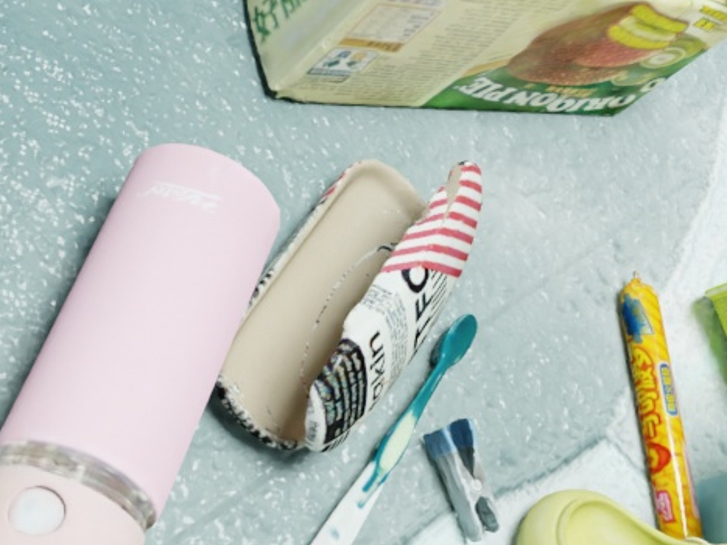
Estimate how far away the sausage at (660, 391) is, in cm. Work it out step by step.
Endpoints: (633, 277), (681, 538)
Actual size ~ 14.1 cm
Size in the image = sqrt((681 - 633)**2 + (538 - 277)**2) = 265 px
Focal length ~ 1430 px
Distance from the camera = focal length * actual size / size in the image = 1430 * 14.1 / 265 = 76.1 cm
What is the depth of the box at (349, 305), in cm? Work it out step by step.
Endpoints: (464, 162), (259, 440)
Actual size ~ 15.4 cm
Size in the image = sqrt((464 - 259)**2 + (440 - 162)**2) = 345 px
Distance from the camera = focal length * actual size / size in the image = 1430 * 15.4 / 345 = 63.8 cm
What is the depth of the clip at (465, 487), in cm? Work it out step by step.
Endpoints: (444, 427), (479, 540)
Actual size ~ 5.5 cm
Size in the image = sqrt((479 - 444)**2 + (540 - 427)**2) = 118 px
Distance from the camera = focal length * actual size / size in the image = 1430 * 5.5 / 118 = 66.7 cm
